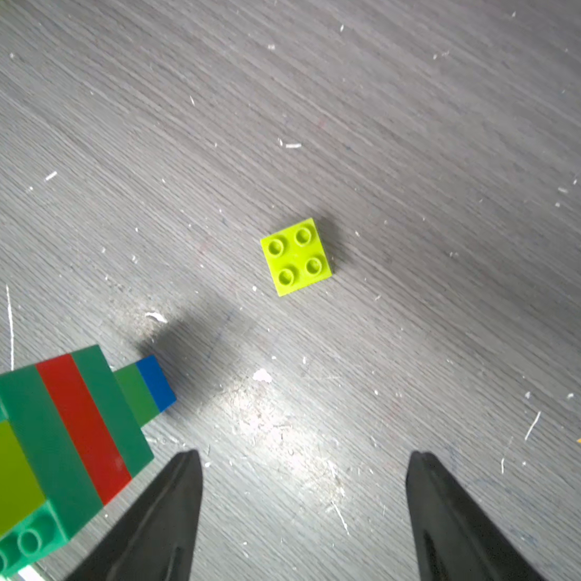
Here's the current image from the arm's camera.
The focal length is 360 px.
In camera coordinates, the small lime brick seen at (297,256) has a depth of 19.3 cm.
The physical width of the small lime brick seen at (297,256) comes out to 3.1 cm.
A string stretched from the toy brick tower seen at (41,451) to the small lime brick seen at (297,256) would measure 13.1 cm.
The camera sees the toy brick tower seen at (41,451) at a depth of 13.2 cm.
